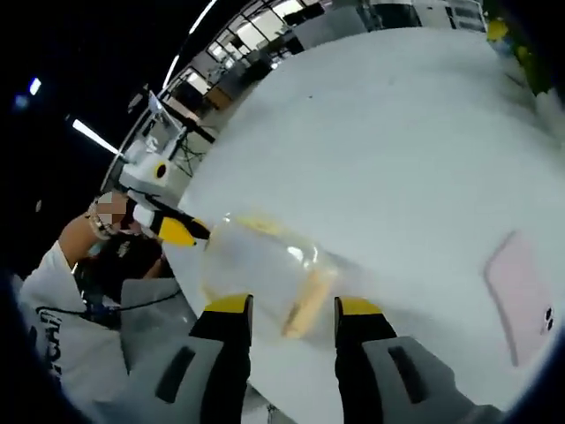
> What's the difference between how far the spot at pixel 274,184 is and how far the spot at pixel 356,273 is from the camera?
148mm
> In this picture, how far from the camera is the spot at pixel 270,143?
416mm
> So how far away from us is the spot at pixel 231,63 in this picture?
3980mm
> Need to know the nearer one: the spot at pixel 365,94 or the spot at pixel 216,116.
The spot at pixel 365,94
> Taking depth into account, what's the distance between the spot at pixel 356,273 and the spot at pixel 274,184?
217mm
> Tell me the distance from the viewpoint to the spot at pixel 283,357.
191mm
